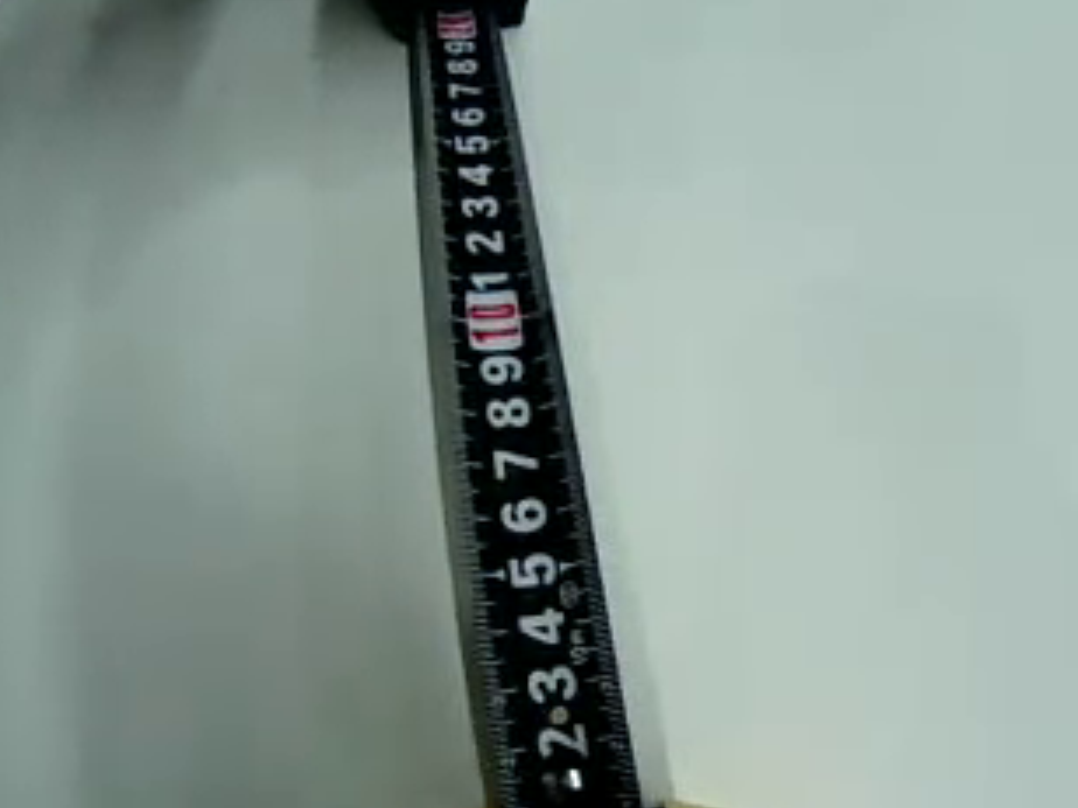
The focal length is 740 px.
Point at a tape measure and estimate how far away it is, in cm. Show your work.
Pixel: (523, 550)
Opposite edges: (444, 453), (571, 430)
Apparent size = sqrt((571 - 444)**2 + (453 - 430)**2) = 129 px
Physical size ~ 2.3 cm
Distance from the camera = focal length * physical size / apparent size = 740 * 2.3 / 129 = 13.2 cm
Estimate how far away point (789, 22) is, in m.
0.192
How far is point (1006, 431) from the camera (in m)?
0.149
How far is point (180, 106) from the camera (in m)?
0.185
